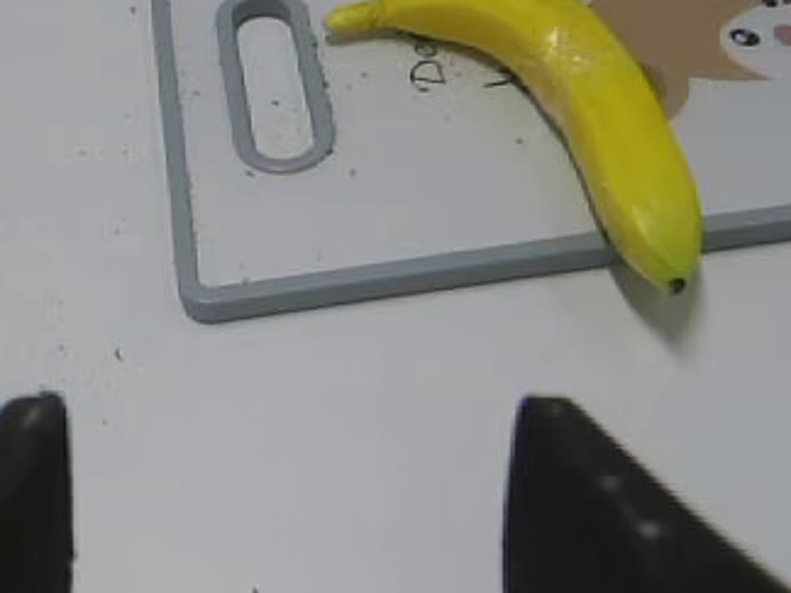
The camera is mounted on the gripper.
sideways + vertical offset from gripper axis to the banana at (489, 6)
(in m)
It's 0.087 m to the right and 0.039 m down in the gripper's frame.
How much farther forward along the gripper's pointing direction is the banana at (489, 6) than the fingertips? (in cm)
37.1 cm in the pointing direction.
